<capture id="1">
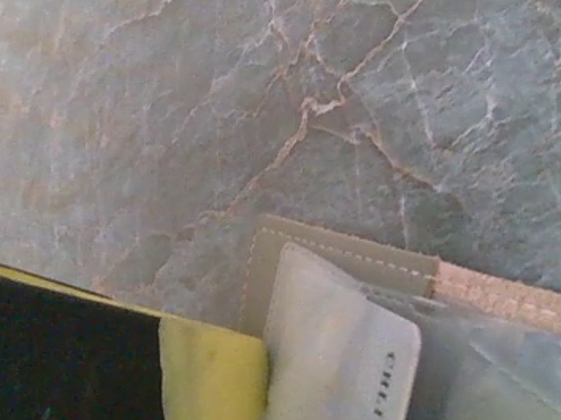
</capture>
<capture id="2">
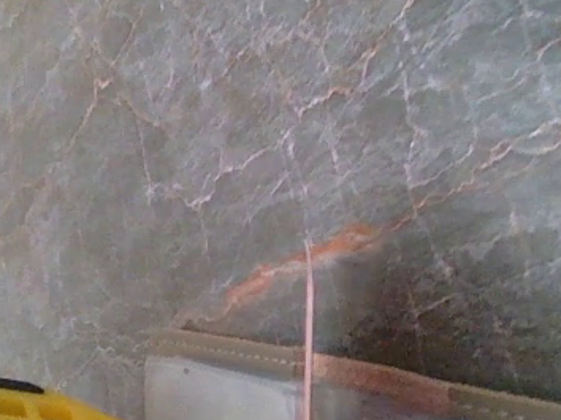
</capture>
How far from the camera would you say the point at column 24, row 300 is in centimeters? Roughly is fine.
~27 centimeters
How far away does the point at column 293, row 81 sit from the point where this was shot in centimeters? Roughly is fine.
~15 centimeters
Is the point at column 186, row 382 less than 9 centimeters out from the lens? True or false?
False
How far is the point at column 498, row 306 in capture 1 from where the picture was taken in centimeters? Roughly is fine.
~9 centimeters
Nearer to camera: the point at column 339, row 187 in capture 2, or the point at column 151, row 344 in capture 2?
The point at column 339, row 187 in capture 2
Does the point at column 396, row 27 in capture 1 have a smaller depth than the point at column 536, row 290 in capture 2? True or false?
False
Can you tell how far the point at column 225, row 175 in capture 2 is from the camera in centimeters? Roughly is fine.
~16 centimeters
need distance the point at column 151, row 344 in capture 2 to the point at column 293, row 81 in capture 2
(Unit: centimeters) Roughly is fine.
~9 centimeters
